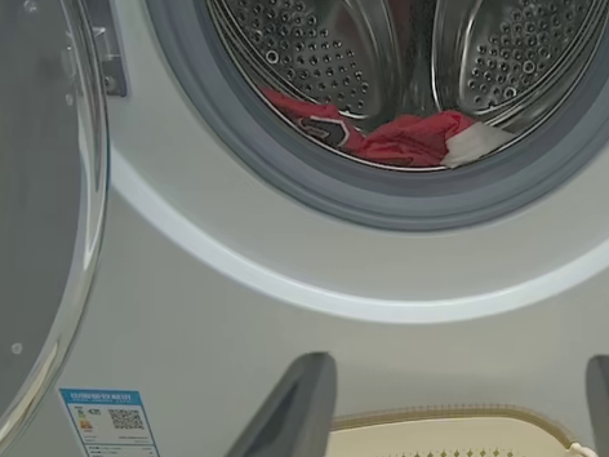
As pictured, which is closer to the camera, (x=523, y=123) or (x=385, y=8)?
(x=523, y=123)

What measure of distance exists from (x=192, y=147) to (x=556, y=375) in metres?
0.34

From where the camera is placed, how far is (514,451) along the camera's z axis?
506mm

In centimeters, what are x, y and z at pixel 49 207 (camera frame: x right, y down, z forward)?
(-10.9, -0.7, 31.6)

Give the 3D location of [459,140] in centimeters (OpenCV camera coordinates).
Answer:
(12.3, -7.1, 50.3)

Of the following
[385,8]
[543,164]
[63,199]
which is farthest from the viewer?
[385,8]

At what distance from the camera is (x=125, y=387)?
555 millimetres

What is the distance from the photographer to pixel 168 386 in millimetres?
549

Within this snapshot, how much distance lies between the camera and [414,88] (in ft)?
2.50

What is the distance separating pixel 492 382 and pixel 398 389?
8.2 centimetres

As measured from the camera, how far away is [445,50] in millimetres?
716

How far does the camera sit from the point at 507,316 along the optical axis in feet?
1.55

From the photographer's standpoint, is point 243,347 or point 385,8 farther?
point 385,8

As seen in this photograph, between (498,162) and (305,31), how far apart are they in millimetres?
392

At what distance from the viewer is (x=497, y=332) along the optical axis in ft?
1.58

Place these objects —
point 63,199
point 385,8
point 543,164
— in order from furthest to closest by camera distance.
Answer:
point 385,8 → point 543,164 → point 63,199

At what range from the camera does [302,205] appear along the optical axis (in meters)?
0.48

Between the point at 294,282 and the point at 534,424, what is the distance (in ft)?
0.76

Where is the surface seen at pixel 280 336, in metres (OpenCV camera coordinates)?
(-0.019, 0.086, 0.508)

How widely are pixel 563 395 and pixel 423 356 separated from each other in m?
0.14

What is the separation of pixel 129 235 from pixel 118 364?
0.12m

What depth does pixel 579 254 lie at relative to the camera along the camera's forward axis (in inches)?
18.04
